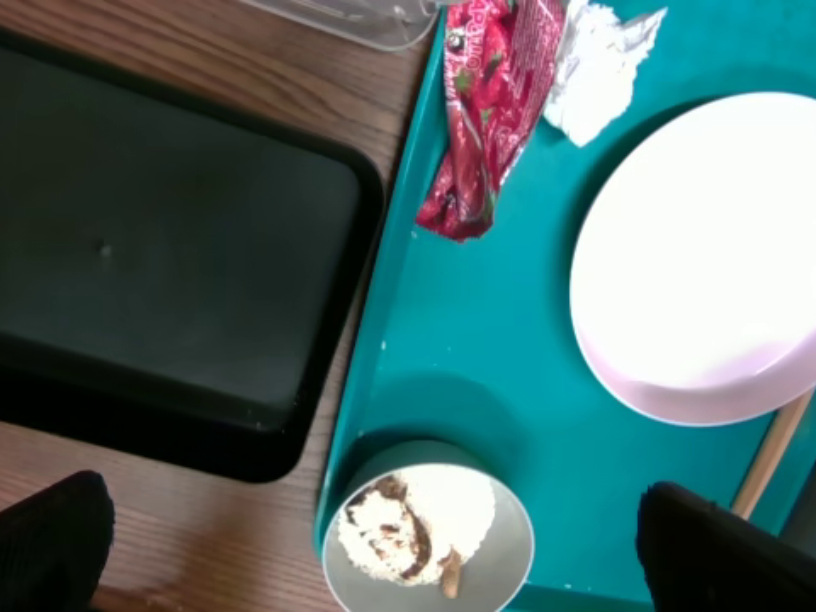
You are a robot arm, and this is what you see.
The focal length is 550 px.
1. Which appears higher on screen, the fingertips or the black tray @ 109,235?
The black tray @ 109,235
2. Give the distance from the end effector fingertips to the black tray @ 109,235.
25.7 cm
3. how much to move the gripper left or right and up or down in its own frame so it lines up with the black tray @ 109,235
14.4 cm left and 2.3 cm down
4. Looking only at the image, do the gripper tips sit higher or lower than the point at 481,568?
Higher
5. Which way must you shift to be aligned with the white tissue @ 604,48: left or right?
Right
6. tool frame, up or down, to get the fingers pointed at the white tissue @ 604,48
Up
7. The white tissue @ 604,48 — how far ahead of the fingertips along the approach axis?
20.8 cm
